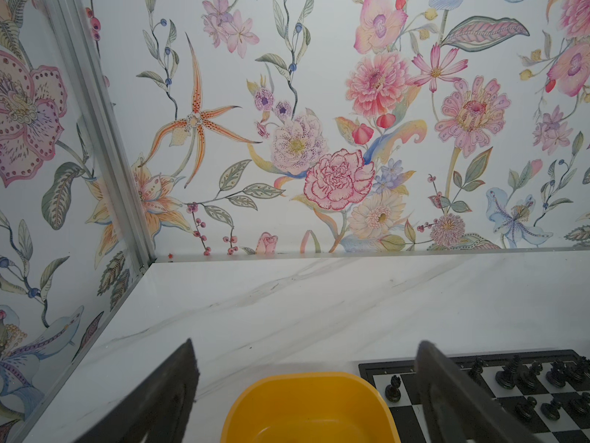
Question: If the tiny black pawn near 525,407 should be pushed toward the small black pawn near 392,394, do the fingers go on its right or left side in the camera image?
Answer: Right.

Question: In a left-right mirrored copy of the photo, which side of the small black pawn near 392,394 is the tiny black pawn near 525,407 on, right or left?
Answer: Left.

